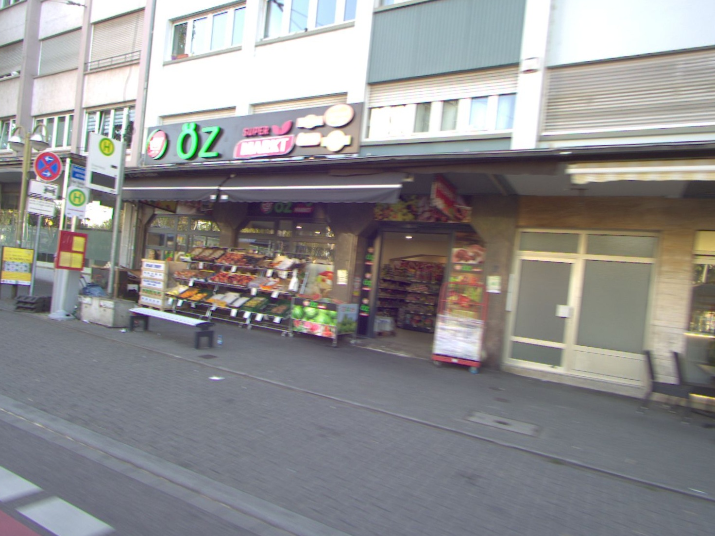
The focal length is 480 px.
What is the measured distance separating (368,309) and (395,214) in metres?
2.17

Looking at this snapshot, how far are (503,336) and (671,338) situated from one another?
8.40 feet

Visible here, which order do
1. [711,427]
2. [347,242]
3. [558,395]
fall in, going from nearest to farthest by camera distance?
1. [711,427]
2. [558,395]
3. [347,242]

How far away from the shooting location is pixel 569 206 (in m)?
8.89

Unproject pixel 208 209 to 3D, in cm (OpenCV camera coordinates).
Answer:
(-408, -153, 1286)

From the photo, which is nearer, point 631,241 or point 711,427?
point 711,427

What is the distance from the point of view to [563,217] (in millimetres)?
8905

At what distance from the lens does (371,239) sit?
11.0 metres

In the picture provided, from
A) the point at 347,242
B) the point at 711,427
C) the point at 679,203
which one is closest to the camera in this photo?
the point at 711,427

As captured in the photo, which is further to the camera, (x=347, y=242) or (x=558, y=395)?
(x=347, y=242)

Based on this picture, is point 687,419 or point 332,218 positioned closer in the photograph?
point 687,419

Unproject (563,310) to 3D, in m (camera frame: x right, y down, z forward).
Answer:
(3.70, 0.75, 8.90)

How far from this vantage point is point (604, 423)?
6348 mm

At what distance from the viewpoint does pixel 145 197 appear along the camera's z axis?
10.8 metres

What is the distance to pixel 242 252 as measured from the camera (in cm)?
1267

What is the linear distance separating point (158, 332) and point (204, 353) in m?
2.02

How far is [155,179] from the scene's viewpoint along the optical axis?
36.4 ft

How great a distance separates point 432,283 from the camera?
14.4m

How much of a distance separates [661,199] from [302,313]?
22.1ft

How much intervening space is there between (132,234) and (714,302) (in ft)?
52.9

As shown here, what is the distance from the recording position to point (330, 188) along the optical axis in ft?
27.9

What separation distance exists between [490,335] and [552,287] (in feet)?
4.59

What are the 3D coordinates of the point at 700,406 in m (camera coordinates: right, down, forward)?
(5.35, 2.10, 7.80)
